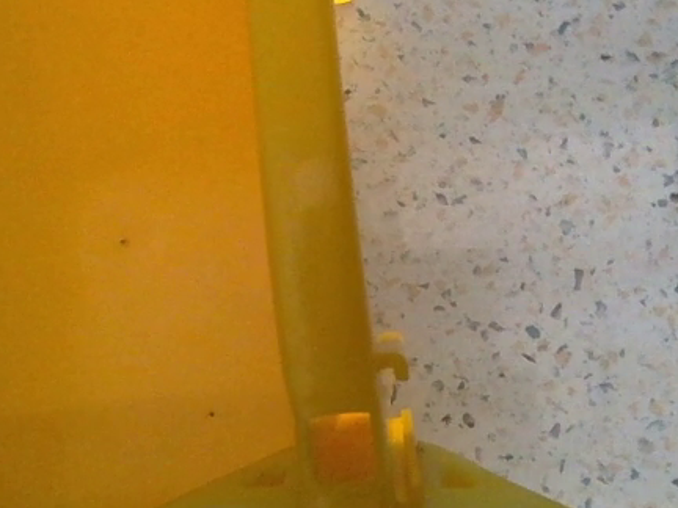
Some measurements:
Operator: Determine whether point (644, 399) is positioned at a distance of less than 6cm from the camera. True or false?
Robot: False
Operator: Report the depth value at point (485, 362).
Robot: 13.8cm
Operator: Is point (72, 102) located more distant from the camera compared to point (300, 342)? True or false?
Robot: True
Operator: Where along the depth axis is point (11, 60), counting from the camera?
Robot: 15.3cm
Operator: Tell me how far it is between point (501, 428) and point (176, 442).
Robot: 7.4cm
Operator: How far does the camera sit from point (501, 428)?
Robot: 13.6cm
Operator: How far back from the lens is point (176, 442)?
Robot: 14.1cm
Operator: I'm wondering how far point (485, 362) is from point (72, 102).
Robot: 11.6cm
